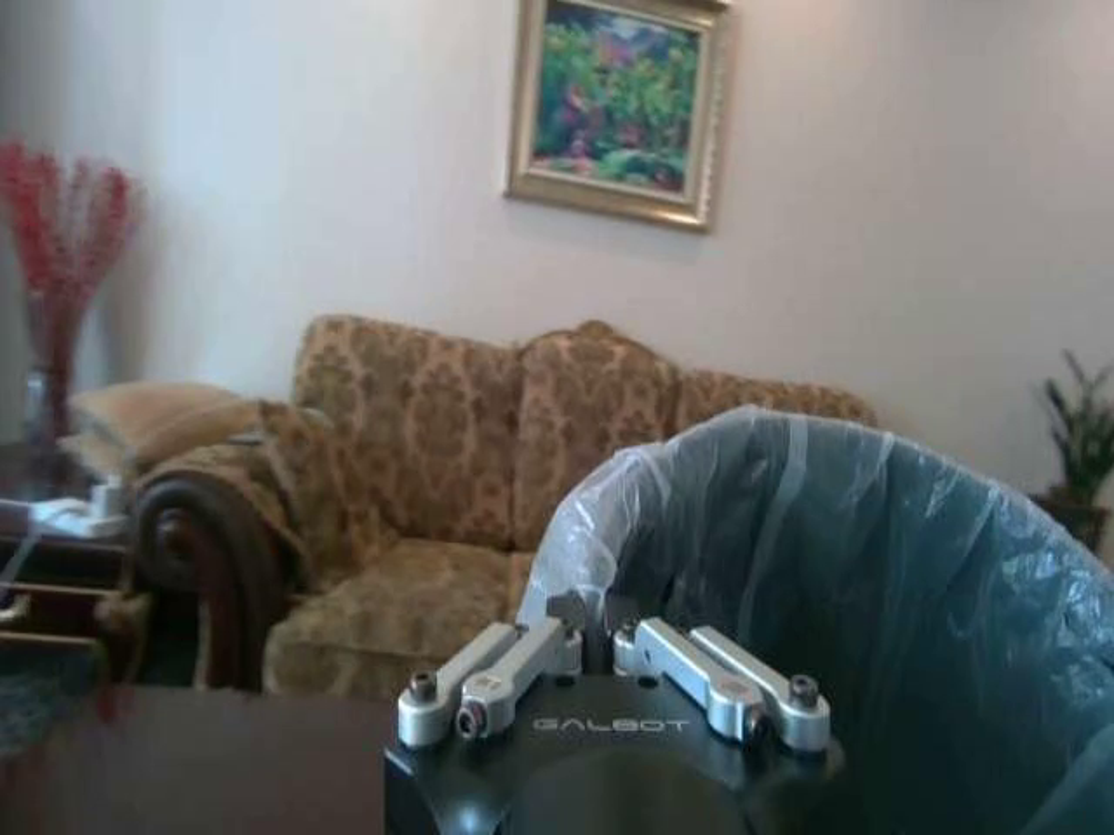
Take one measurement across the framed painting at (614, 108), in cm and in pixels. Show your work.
Actual span ≈ 77.8 cm
Edges: (515, 101), (720, 116)
Apparent span = √((720 − 515)² + (116 − 101)²) = 206 px
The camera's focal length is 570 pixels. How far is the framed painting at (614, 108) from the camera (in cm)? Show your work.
Distance = focal length × actual span ÷ apparent span = 570 × 77.8 ÷ 206 = 215.3 cm
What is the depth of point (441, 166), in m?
2.086
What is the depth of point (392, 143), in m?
2.061
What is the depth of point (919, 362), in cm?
232.3
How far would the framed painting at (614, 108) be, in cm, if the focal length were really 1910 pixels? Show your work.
Distance = focal length × actual span ÷ apparent span = 1910 × 77.8 ÷ 206 = 721.3 cm
